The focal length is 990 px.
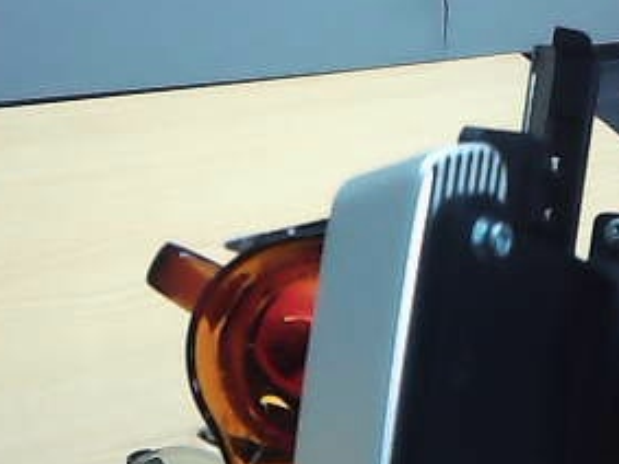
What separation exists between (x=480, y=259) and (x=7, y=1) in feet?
6.536

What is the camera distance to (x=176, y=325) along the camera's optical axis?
2.043 feet

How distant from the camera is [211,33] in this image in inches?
90.12

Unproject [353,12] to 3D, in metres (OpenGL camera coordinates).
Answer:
(0.108, 0.524, -2.465)

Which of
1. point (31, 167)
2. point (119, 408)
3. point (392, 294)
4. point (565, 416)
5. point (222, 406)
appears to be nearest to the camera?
point (392, 294)

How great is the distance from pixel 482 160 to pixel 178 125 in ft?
2.144

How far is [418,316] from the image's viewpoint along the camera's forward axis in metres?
0.156

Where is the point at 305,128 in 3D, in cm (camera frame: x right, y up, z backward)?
(-0.3, 8.5, -83.9)

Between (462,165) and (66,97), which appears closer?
(462,165)

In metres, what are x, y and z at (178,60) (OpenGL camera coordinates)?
(-0.288, 0.376, -2.289)

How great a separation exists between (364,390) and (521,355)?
32mm

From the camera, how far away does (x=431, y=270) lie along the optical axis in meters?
0.158

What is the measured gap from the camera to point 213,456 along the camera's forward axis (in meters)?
0.472

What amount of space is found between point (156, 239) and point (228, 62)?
1.718 metres

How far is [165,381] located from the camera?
1.912 feet

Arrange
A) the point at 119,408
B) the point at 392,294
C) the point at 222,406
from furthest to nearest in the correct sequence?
the point at 119,408, the point at 222,406, the point at 392,294

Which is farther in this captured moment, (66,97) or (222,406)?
(66,97)

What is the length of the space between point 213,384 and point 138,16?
6.623 ft

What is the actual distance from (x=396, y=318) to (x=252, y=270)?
94mm

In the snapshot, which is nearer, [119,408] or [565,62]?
[565,62]

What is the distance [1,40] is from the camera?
2055 millimetres

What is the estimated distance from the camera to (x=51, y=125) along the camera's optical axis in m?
0.777

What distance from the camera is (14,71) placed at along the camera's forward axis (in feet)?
6.919
